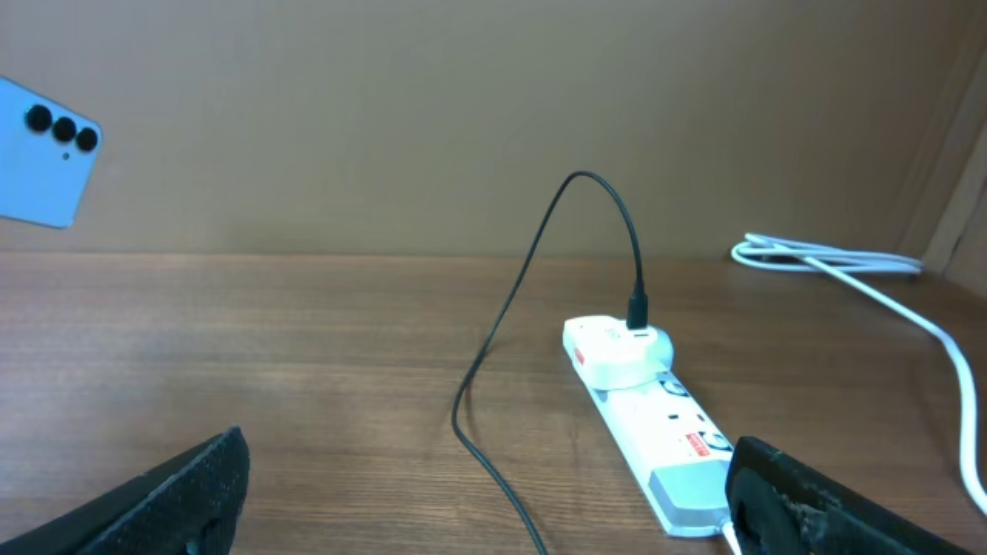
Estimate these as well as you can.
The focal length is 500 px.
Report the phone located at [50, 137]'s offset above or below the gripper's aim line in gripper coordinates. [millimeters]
Up by 28 mm
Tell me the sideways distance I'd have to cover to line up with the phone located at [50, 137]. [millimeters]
Left by 240 mm
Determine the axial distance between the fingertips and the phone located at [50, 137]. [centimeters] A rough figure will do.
About 20 cm
